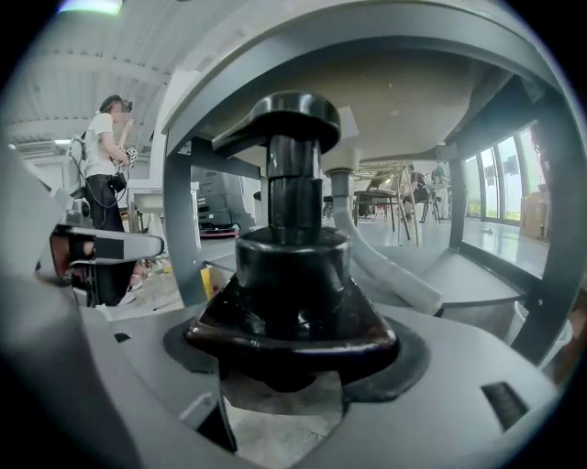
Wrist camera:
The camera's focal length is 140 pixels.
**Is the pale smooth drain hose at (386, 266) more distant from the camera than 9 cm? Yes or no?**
Yes

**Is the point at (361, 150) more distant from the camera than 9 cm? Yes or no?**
Yes

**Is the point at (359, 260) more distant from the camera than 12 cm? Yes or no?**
Yes

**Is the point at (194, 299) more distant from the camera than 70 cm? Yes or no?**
No

